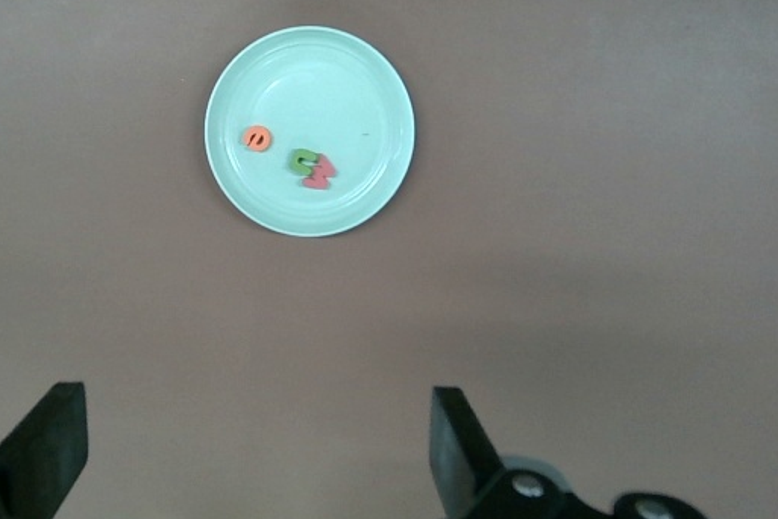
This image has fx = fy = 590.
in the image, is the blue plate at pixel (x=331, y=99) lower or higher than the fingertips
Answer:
higher
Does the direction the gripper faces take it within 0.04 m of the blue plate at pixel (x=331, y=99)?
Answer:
no
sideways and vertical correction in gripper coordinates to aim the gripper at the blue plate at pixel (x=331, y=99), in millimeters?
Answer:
right: 43; up: 96
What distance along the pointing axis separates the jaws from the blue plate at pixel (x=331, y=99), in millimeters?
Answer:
420
